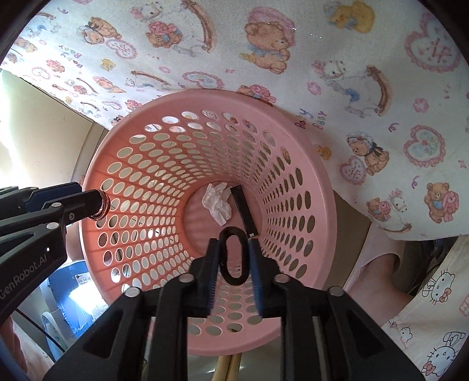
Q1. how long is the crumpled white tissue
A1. 7.1 centimetres

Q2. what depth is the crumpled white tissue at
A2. 33.3 centimetres

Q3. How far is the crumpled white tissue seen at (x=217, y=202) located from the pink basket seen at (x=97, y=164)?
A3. 22.2 centimetres

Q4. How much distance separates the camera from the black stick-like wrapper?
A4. 33.9 centimetres

